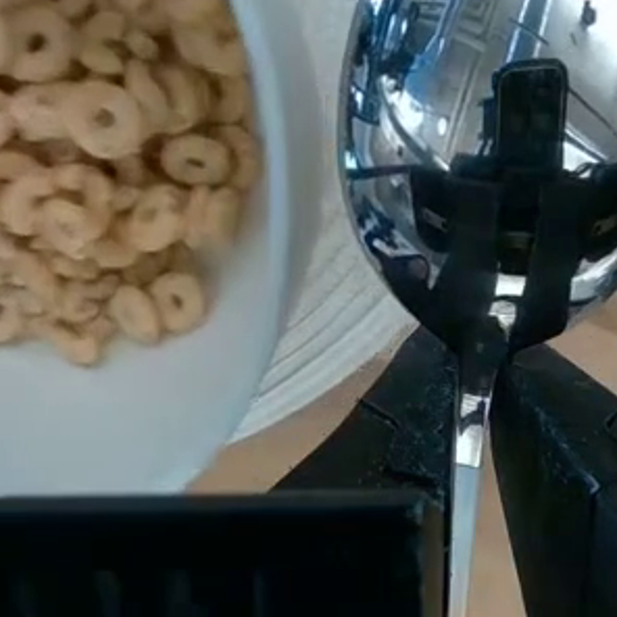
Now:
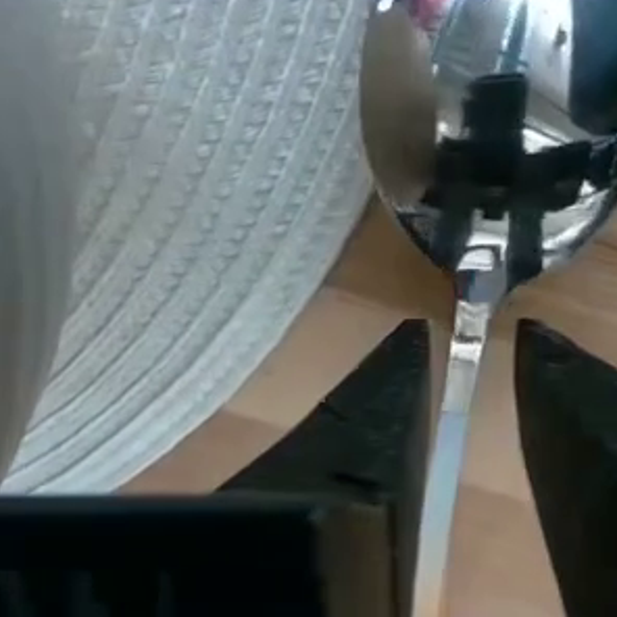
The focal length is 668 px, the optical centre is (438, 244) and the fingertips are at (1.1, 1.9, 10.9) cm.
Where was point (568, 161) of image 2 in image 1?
[613, 187]
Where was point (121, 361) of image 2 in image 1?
[311, 317]
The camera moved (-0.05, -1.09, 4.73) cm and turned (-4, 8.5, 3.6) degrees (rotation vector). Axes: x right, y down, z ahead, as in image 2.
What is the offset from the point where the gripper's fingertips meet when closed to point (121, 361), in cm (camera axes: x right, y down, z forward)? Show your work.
In image 1: (311, 317)
Lens distortion: small
Without the rotation = (311, 317) rotated by (4, -8.5, -3.6) degrees = (209, 283)
Disparity in x = 209 − 121 = 88 px
Pixels from centre = 209 − 438 = -229 px
Depth = (focal length × move right − pixels from centre × move ahead) / disparity = (668 × (-0.05) − (-229) × 4.73) / 88 = (-33.4 − (-1083.17)) / 88 = 1049.77 / 88 = 11.9 cm
Right of the camera = (x − centre x) × depth / focal length = (121 − 438) × 11.9 / 668 = -5.6 cm
Down from the camera = (y − centre y) × depth / focal length = (361 − 244) × 11.9 / 668 = 2.1 cm
From the fingertips = (right, down, depth) − fingertips = (-5.6, 2.1, 11.9) − (1.1, 1.9, 10.9) = (-6.7, 0.2, 1.0) cm
Between the fingers? no
